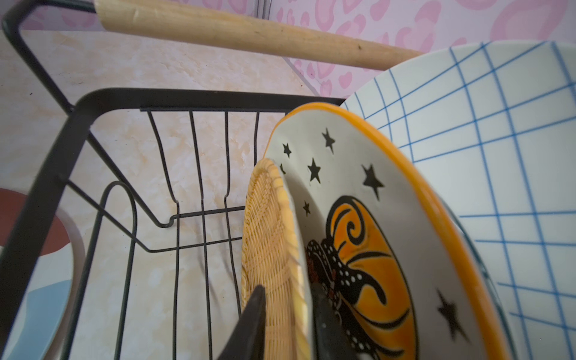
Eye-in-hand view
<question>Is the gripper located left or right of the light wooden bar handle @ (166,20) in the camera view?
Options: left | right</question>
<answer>right</answer>
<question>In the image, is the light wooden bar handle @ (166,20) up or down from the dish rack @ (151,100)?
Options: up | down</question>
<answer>up</answer>
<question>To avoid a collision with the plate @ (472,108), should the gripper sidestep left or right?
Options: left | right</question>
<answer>left</answer>
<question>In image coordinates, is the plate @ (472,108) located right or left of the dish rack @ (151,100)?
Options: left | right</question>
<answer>right</answer>
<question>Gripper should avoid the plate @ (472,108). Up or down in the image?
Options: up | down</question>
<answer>down</answer>
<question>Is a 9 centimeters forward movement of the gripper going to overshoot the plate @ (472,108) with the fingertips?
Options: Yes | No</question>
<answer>Yes</answer>
